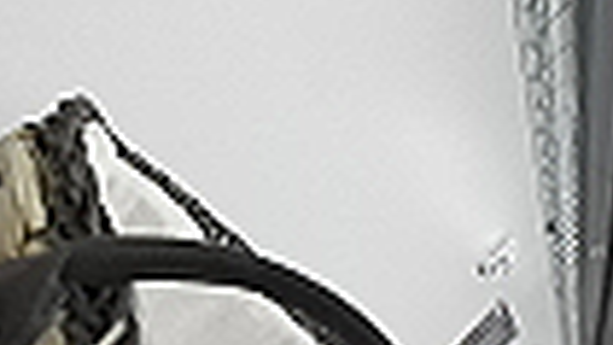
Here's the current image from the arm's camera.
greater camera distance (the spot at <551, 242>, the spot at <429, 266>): The spot at <551, 242>.
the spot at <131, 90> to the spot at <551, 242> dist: 1365 millimetres.
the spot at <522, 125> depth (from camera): 1088 millimetres.
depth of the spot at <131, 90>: 542 millimetres.
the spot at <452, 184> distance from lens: 1033 millimetres.
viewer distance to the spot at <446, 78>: 853 millimetres.
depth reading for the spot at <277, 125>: 683 millimetres.
